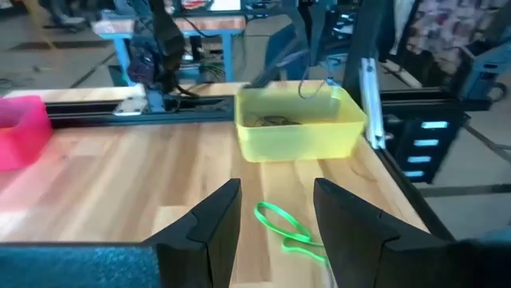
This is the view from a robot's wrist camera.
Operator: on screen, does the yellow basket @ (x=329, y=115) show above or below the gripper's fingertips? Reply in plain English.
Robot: The yellow basket @ (x=329, y=115) appears above the gripper's fingertips in the shot.
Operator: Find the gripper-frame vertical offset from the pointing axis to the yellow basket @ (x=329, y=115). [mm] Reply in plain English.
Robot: Shift 55 mm down.
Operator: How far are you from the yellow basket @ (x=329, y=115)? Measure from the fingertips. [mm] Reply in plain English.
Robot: Estimated at 395 mm.
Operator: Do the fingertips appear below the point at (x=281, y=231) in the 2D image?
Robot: No.
